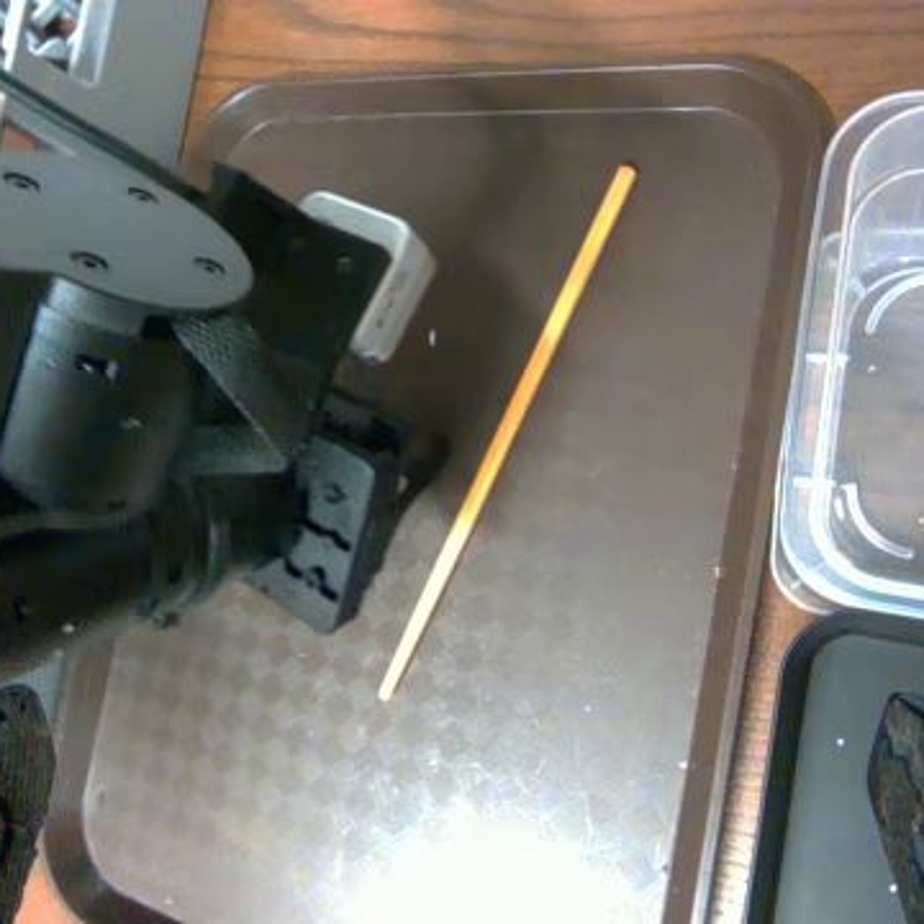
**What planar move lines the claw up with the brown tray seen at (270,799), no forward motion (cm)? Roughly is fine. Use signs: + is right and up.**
[-8, -21]

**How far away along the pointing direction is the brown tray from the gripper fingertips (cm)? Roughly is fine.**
19

